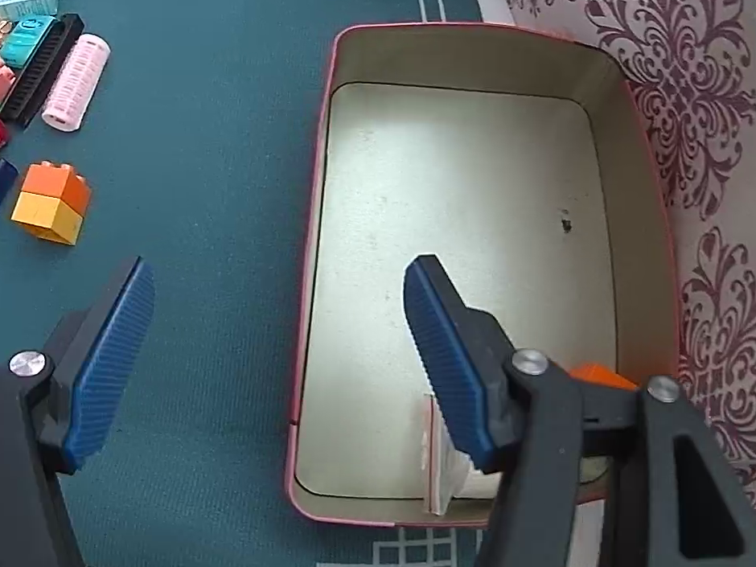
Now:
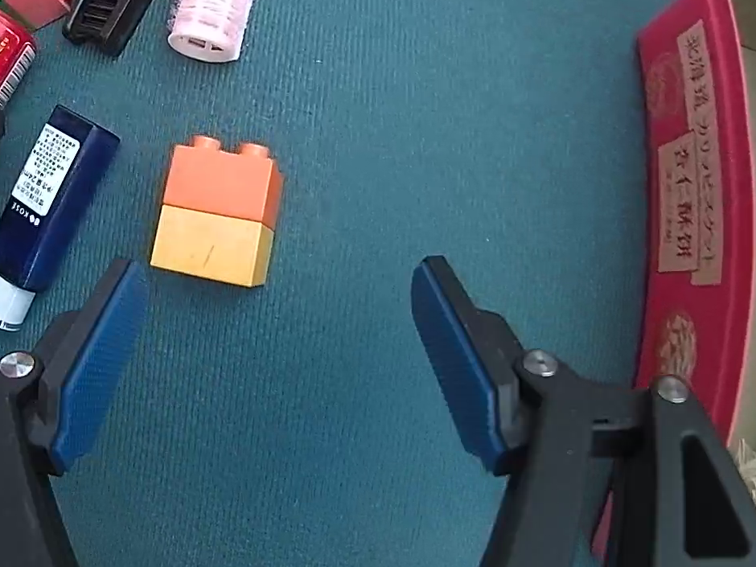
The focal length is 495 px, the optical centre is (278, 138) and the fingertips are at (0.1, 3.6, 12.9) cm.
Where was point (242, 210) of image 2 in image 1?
[52, 193]
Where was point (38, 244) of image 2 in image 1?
out of view
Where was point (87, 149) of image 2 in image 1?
out of view
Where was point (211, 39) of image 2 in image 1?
[60, 116]
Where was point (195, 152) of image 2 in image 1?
[39, 167]
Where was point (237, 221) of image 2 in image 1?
[49, 197]
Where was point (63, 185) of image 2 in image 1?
out of view
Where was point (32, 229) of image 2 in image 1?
out of view
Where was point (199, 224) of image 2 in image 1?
[33, 199]
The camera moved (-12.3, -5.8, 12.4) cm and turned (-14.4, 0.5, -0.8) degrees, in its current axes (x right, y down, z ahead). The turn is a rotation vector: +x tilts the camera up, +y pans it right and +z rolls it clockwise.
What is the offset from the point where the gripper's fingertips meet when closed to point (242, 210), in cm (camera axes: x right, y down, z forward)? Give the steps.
Match in image 1: (52, 193)
Lens distortion: too large to triangulate
Depth ≈ 14.1 cm
Right of the camera = (x - centre x) × depth / focal length = (242 - 278) × 14.1 / 495 = -1.0 cm
Down from the camera = (y - centre y) × depth / focal length = (210 - 138) × 14.1 / 495 = 2.1 cm
Offset = (right, down, depth) - fingertips = (-1.0, 2.1, 14.1) - (0.1, 3.6, 12.9) = (-1.1, -1.5, 1.2) cm
Between the fingers? no
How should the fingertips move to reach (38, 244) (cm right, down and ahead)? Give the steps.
Match in image 1: out of view, so can't triangulate
Depth ≈ 15.6 cm
Right of the camera ≈ -8.4 cm
Down from the camera ≈ 3.7 cm
Offset = (right, down, depth) - fingertips = (-8.4, 3.7, 15.6) - (0.1, 3.6, 12.9) = (-8.5, 0.1, 2.7) cm
Between the fingers? no
